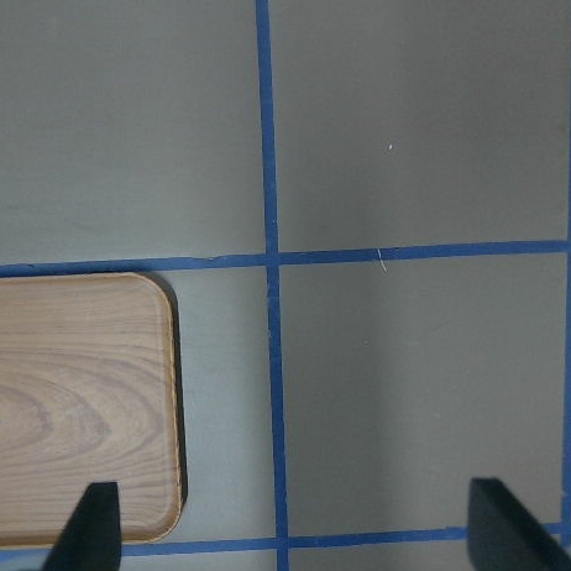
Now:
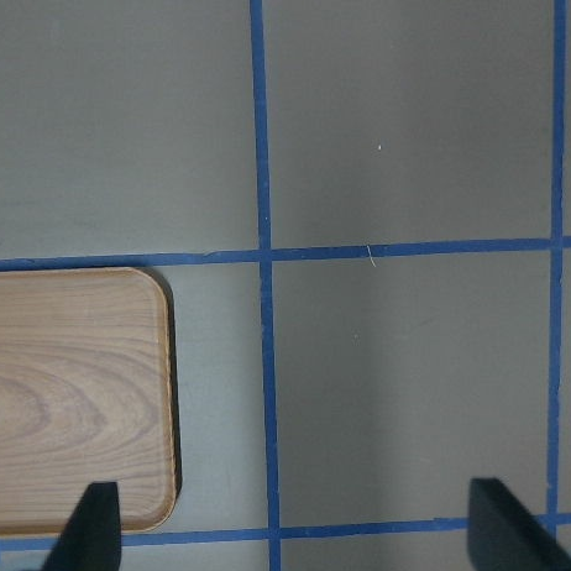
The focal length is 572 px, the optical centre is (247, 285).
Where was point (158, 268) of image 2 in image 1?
[162, 273]
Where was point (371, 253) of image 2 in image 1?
[381, 257]
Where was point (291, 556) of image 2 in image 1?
[299, 566]
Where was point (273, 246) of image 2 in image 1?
[281, 250]
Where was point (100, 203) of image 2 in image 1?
[102, 206]
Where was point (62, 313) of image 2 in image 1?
[63, 320]
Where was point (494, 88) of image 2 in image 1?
[510, 85]
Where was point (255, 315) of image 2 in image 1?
[261, 321]
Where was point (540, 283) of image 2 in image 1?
[556, 287]
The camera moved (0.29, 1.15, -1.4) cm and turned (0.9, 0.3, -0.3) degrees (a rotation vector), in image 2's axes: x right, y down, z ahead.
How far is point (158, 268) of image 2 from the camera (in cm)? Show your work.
Same point in image 1: (162, 273)
Lens distortion: small
Corrected for the turn = (162, 273) rotated by (-0.9, -0.3, 0.3) degrees = (159, 282)
Disparity in y = 282 - 268 = 14 px
Pixels from centre = 282 - 285 = -3 px
Depth = (focal length * move down - pixels from centre * move ahead) / disparity = (572 * 1.15 - (-3) * (-1.4)) / 14 = (657.8 - 4.2) / 14 = 653.6 / 14 = 46.7 cm
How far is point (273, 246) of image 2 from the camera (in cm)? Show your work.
Same point in image 1: (281, 250)
Lens distortion: small
Corrected for the turn = (281, 250) rotated by (-0.9, -0.3, 0.3) degrees = (278, 259)
Disparity in y = 259 - 246 = 13 px
Pixels from centre = 259 - 285 = -26 px
Depth = (focal length * move down - pixels from centre * move ahead) / disparity = (572 * 1.15 - (-26) * (-1.4)) / 13 = (657.8 - 36.4) / 13 = 621.4 / 13 = 47.8 cm
